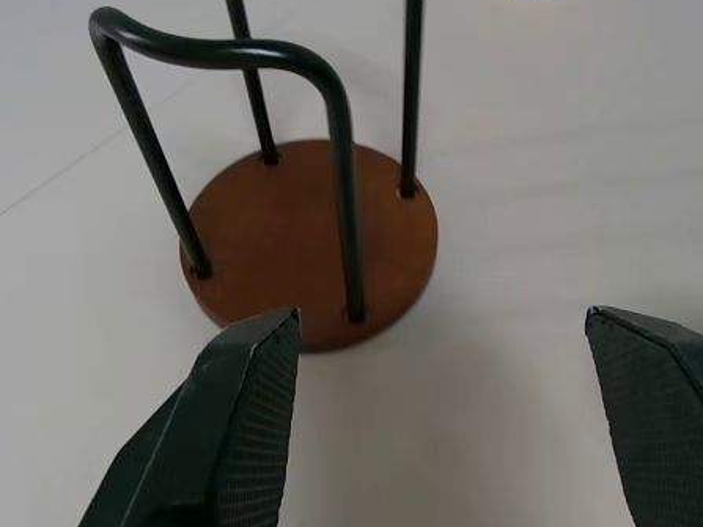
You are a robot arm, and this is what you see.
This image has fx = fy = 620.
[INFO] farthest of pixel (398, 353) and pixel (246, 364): Pixel (398, 353)
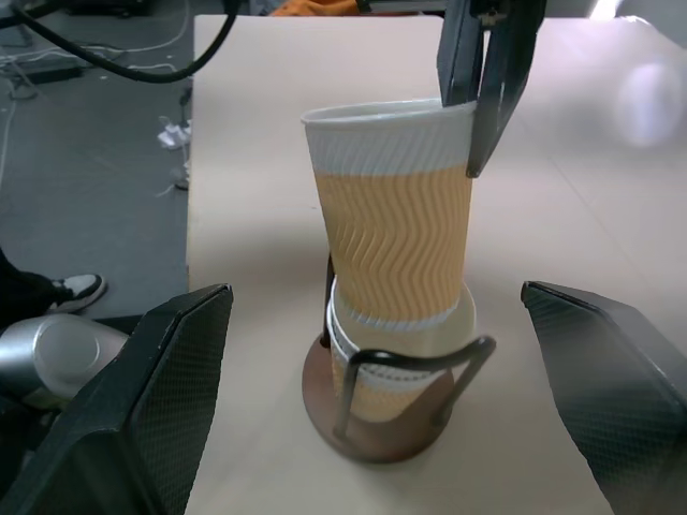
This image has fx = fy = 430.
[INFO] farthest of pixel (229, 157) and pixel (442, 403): Pixel (229, 157)
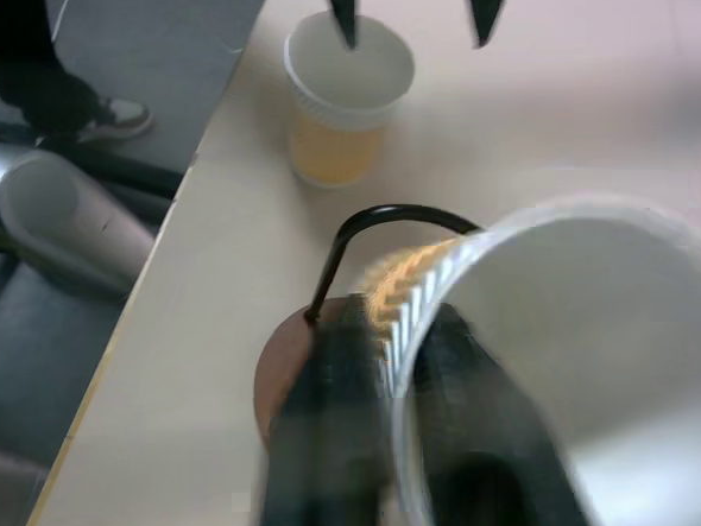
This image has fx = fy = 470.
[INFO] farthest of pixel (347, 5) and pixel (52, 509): Pixel (52, 509)
